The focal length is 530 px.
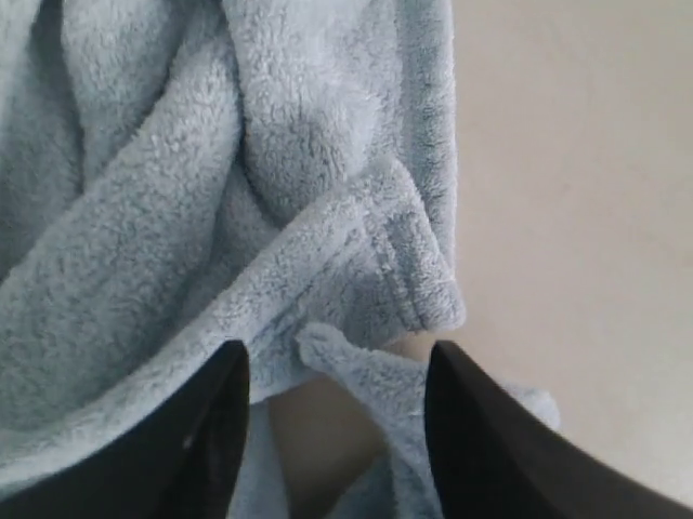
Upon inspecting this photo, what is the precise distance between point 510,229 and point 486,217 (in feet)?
0.040

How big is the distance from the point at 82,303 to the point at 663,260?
23.9cm

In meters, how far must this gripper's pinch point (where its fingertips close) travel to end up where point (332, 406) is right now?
0.107

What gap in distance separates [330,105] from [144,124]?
62 millimetres

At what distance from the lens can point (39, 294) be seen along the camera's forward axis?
165mm

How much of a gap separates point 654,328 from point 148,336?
21.8 centimetres

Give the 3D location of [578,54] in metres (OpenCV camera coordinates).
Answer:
(0.100, -0.078, 0.231)

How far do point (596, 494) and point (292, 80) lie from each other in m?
0.147

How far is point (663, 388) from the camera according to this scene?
0.250 meters

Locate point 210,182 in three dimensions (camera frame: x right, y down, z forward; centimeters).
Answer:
(-4.4, -1.8, 17.7)

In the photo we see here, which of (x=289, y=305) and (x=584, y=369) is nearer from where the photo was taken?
(x=289, y=305)

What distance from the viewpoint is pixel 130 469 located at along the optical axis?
6.9 cm

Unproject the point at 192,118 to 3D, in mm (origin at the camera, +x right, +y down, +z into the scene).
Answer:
(-48, -38, 170)

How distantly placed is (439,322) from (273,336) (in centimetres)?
6.2

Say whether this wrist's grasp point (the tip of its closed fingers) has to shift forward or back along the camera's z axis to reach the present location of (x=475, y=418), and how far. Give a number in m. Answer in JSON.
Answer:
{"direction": "back", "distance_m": 0.034}

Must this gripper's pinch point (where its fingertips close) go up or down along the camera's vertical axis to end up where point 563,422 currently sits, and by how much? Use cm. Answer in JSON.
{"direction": "down", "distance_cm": 5.2}

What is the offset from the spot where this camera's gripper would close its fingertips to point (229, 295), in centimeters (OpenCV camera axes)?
(-3.4, -1.4, 4.0)

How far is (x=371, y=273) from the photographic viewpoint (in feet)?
0.606

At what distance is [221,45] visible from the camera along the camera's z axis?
0.176m

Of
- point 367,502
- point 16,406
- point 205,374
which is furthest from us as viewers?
point 367,502

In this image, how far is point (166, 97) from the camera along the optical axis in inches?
6.87

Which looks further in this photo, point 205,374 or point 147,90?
point 147,90

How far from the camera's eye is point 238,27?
17.2 cm

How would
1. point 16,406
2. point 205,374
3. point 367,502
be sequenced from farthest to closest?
point 367,502 > point 16,406 > point 205,374

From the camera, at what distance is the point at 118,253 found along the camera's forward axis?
6.65 inches

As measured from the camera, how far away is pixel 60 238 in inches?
6.53

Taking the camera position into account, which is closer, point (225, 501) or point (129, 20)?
point (225, 501)
